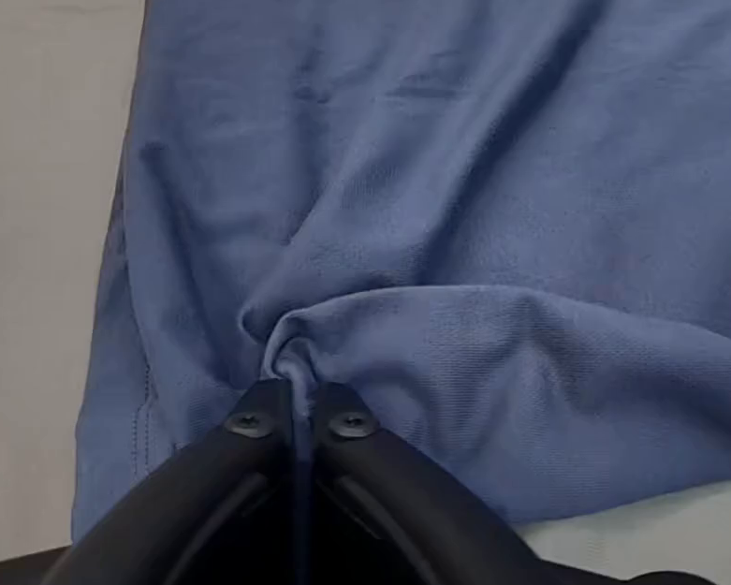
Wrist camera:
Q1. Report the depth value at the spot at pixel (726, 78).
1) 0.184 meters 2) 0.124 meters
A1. 1

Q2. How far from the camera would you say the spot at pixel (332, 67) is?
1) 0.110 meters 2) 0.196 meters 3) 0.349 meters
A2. 2

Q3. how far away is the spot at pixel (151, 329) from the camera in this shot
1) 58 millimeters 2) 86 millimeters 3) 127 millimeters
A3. 3

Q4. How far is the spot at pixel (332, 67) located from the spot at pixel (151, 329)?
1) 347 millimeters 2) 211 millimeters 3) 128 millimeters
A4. 3

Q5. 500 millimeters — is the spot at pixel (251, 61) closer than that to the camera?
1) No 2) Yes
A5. 2

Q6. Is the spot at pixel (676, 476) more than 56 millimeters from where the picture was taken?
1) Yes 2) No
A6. 1

